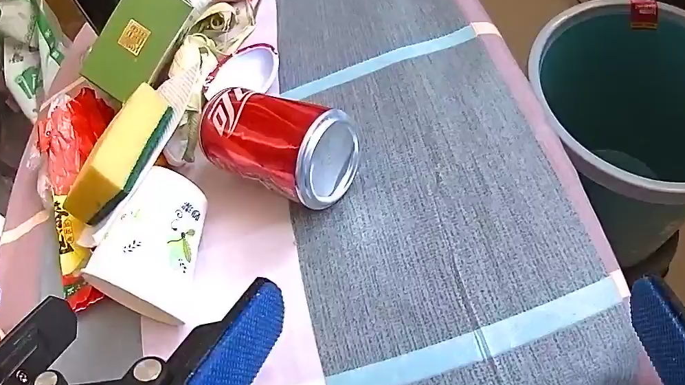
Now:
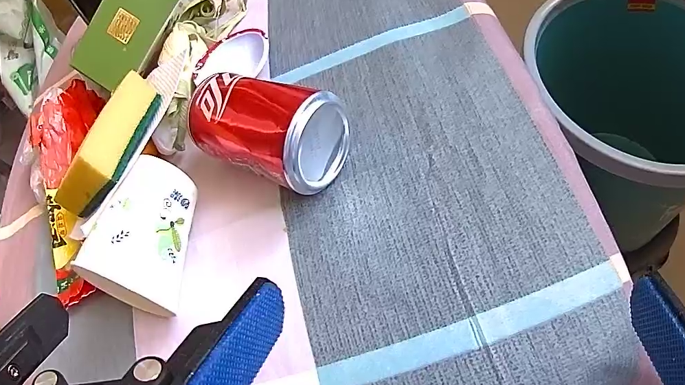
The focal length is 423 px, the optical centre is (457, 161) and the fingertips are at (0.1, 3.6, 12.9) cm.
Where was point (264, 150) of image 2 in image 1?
[275, 165]
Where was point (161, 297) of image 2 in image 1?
[170, 306]
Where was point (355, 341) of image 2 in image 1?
[363, 351]
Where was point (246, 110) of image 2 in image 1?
[258, 125]
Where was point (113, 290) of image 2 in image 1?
[122, 297]
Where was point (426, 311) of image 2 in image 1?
[432, 323]
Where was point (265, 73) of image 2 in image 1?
[275, 88]
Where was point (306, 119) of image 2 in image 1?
[318, 137]
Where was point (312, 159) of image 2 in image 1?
[323, 175]
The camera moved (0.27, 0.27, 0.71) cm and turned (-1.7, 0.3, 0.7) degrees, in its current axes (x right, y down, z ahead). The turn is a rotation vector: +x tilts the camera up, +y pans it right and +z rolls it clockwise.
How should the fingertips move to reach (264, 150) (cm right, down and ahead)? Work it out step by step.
Match in image 1: (275, 165)
Lens distortion: too large to triangulate
Depth by eye ≈ 20.0 cm
Right of the camera ≈ -9.9 cm
Down from the camera ≈ -0.6 cm
Offset = (right, down, depth) - fingertips = (-9.9, -0.6, 20.0) - (0.1, 3.6, 12.9) = (-10.0, -4.2, 7.1) cm
If I closed now, would that point be between the fingertips? no
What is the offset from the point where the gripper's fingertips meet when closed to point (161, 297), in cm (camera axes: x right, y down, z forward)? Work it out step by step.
Match in image 1: (170, 306)
Lens distortion: too large to triangulate
Depth by eye ≈ 17.9 cm
Right of the camera ≈ -16.0 cm
Down from the camera ≈ 7.4 cm
Offset = (right, down, depth) - fingertips = (-16.0, 7.4, 17.9) - (0.1, 3.6, 12.9) = (-16.1, 3.8, 5.0) cm
If I closed now, would that point be between the fingertips? no
